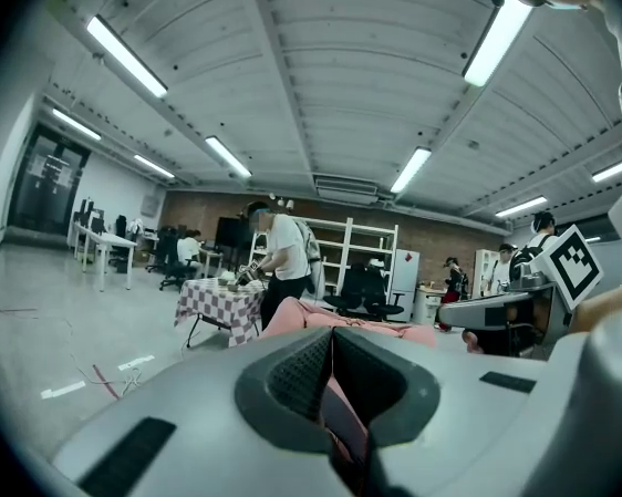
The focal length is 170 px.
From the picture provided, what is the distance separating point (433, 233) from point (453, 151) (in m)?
2.412

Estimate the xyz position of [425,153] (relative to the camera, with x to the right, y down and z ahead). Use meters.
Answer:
(1.380, -1.182, 1.610)

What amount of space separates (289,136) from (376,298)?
10.382 ft

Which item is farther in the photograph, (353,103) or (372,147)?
(372,147)

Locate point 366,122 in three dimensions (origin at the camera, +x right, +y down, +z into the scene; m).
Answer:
(0.701, -1.679, 1.823)

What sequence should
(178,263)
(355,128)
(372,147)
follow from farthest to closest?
(178,263) > (372,147) > (355,128)

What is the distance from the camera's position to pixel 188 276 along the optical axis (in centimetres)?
314.8

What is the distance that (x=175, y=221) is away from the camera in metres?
4.748

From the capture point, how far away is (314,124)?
82.35 inches

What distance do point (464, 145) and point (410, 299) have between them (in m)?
2.930

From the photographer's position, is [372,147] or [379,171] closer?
[372,147]

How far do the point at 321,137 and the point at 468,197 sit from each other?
345.3cm

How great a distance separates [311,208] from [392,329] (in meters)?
3.911

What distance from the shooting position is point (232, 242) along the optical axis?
4055 millimetres

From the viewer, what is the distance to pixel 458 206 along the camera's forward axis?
3247 mm

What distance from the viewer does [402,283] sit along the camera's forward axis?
3.096 metres

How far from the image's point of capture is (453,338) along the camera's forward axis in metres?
2.235

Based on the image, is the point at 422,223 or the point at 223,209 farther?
the point at 223,209

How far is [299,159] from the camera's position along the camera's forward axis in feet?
10.201

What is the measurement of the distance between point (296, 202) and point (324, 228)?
107.5 centimetres

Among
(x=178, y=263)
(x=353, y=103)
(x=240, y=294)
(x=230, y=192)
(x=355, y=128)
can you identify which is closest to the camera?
(x=240, y=294)

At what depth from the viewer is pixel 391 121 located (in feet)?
5.512

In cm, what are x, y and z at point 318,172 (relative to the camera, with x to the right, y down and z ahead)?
(12.8, -159.7, 332.3)
